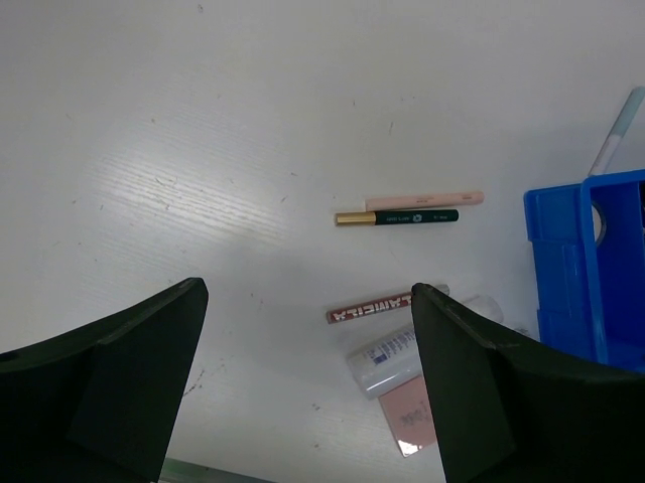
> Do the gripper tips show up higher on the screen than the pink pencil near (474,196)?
No.
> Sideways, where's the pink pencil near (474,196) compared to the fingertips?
The horizontal offset in the image from the tool tip to the pink pencil is 6.5 inches to the right.
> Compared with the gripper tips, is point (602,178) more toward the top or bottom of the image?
Point (602,178) is closer to the top edge than the gripper tips.
